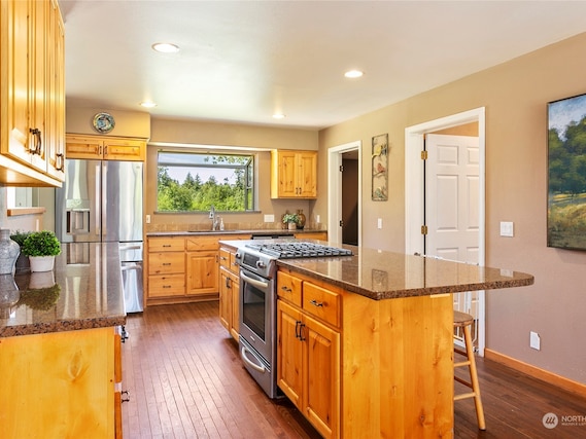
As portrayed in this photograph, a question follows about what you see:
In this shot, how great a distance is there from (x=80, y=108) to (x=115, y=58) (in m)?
1.87

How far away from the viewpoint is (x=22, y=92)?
1.28 meters

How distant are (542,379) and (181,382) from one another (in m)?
2.51

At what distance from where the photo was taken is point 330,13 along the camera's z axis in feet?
8.06

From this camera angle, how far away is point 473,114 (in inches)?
139

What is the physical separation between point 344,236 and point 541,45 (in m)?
4.76

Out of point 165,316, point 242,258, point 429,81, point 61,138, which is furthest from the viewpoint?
point 165,316

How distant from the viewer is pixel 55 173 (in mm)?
1943

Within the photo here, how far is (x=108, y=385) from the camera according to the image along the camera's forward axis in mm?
1257

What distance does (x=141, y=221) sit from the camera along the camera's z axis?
490 centimetres

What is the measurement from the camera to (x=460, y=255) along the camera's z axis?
169 inches

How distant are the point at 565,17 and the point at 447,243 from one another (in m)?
2.27

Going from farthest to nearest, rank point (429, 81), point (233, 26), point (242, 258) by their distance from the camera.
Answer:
point (429, 81) > point (242, 258) > point (233, 26)

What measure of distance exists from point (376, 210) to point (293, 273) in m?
2.76

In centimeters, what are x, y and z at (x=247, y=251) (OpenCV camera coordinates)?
(-32, 23, 299)

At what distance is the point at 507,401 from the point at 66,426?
8.16 feet

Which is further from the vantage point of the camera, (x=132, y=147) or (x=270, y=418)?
(x=132, y=147)

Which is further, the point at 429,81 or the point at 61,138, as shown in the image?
the point at 429,81

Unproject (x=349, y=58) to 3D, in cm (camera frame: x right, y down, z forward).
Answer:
(43, -122, 318)

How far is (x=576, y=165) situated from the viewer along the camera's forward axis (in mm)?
2690

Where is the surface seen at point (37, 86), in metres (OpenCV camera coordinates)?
(-0.92, -0.48, 1.51)

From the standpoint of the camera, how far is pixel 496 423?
2.36 m

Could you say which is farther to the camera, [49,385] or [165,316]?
[165,316]
